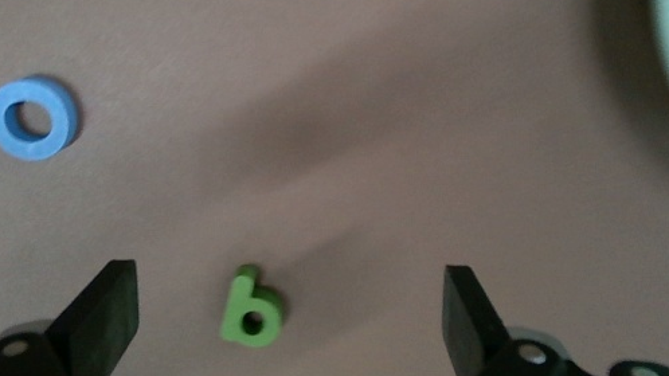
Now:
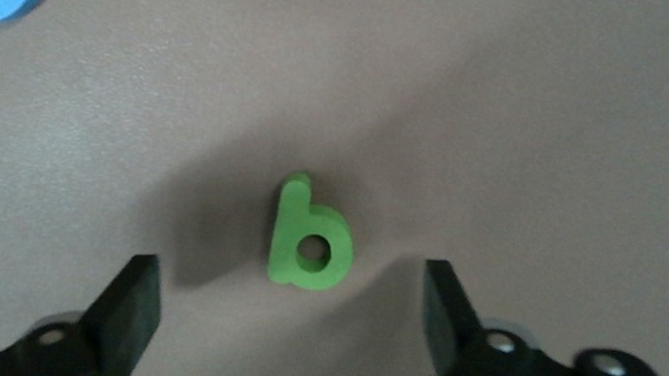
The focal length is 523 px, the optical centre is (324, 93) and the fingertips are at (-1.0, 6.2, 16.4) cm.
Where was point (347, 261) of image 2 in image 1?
[276, 330]
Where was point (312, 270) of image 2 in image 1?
[251, 334]
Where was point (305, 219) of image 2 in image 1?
[248, 300]
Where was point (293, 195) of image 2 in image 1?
[240, 284]
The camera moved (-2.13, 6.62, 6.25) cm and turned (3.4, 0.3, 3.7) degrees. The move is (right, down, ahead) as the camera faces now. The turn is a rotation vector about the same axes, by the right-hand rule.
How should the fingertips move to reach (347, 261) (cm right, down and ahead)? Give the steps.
Same point in image 1: (276, 330)
Lens distortion: small
With the camera's turn undone = (276, 330) rotated by (-3.4, -0.3, -3.7) degrees = (289, 371)
Shift in y = 371 - 261 = 110 px
Pixels from centre = 371 - 93 = 278 px
Depth = (focal length · move down - pixels from centre · move ahead) / shift = (523 · 6.62 - 278 · 6.25) / 110 = (3462.26 - 1737.5) / 110 = 1724.76 / 110 = 15.7 cm
Right of the camera = (x - centre x) · depth / focal length = (347 - 324) · 15.7 / 523 = 0.7 cm
Down from the camera = (y - centre y) · depth / focal length = (261 - 93) · 15.7 / 523 = 5.0 cm
From the fingertips = (right, down, depth) - fingertips = (0.7, 5.0, 15.7) - (-1.0, 6.2, 16.4) = (1.7, -1.2, -0.7) cm
Between the fingers? maybe
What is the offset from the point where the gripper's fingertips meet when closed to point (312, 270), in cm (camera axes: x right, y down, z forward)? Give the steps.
Same point in image 1: (251, 334)
Lens distortion: small
With the camera's turn undone = (251, 334) rotated by (-3.4, -0.3, -3.7) degrees = (263, 377)
Shift in y = 377 - 270 = 107 px
Pixels from centre = 377 - 93 = 284 px
Depth = (focal length · move down - pixels from centre · move ahead) / shift = (523 · 6.62 - 284 · 6.25) / 107 = (3462.26 - 1775) / 107 = 1687.26 / 107 = 15.8 cm
Right of the camera = (x - centre x) · depth / focal length = (312 - 324) · 15.8 / 523 = -0.4 cm
Down from the camera = (y - centre y) · depth / focal length = (270 - 93) · 15.8 / 523 = 5.3 cm
From the fingertips = (right, down, depth) - fingertips = (-0.4, 5.3, 15.8) - (-1.0, 6.2, 16.4) = (0.6, -0.9, -0.6) cm
Between the fingers? yes
